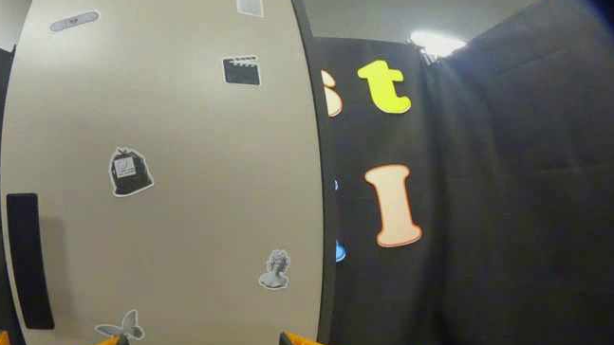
Please determine whether the spot at 229,59 is closer to the camera than the spot at 350,322. Return a boolean.
True
Please determine whether the spot at 346,80 is closer to the camera than the spot at 361,242. Return a boolean.
False
Please determine whether the spot at 242,31 is closer to the camera than the spot at 387,83. Return a boolean.
True
At what distance from the camera does the spot at 232,65 appear?
12.4in
